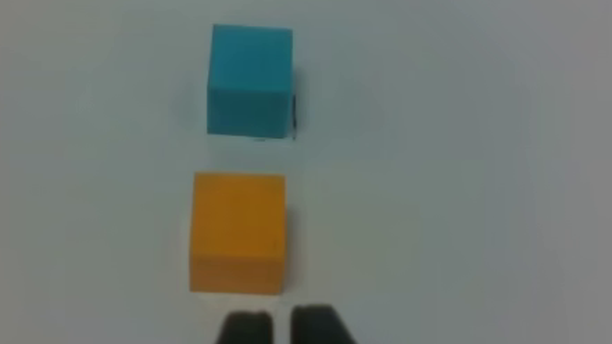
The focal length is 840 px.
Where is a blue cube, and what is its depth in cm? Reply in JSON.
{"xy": [250, 79], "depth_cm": 40.5}
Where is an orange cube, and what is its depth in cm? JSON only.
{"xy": [239, 230], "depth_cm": 35.7}
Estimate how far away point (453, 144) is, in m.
0.43
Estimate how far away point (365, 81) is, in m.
0.46
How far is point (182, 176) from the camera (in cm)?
41.6
